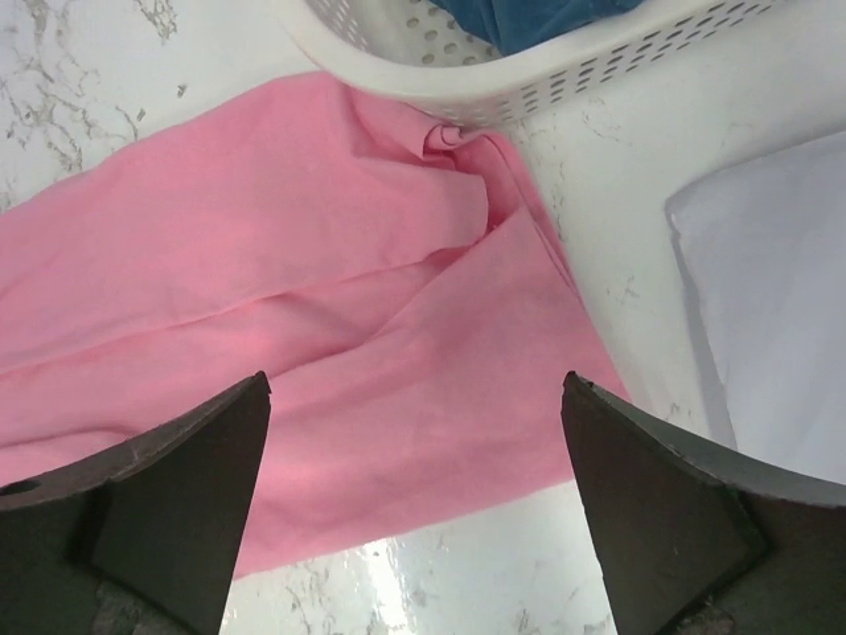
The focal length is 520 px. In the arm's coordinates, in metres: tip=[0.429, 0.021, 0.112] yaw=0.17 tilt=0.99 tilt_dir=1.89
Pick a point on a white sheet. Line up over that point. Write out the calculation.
White sheet: at (780, 293)
Spot straight below the gripper: (461, 384)
Gap right in the image ≈ 0.131 m
Gap up in the image ≈ 0.035 m
Image right, in the arm's axes = (cos(yaw), sin(yaw)) = (cos(0.17), sin(0.17)) = (0.986, 0.169)
Image up, in the arm's axes = (-sin(yaw), cos(yaw)) = (-0.169, 0.986)
Move = gap right · image right + gap up · image up = 0.131 · (0.986, 0.169) + 0.035 · (-0.169, 0.986) = (0.123, 0.057) m
Target = tip + move = (0.429, 0.021) + (0.123, 0.057) = (0.552, 0.078) m
Distance to move = √(0.123² + 0.057²) = 0.136 m
Lined up already (within 0.02 m)? 0.136 ≥ 0.02, so no
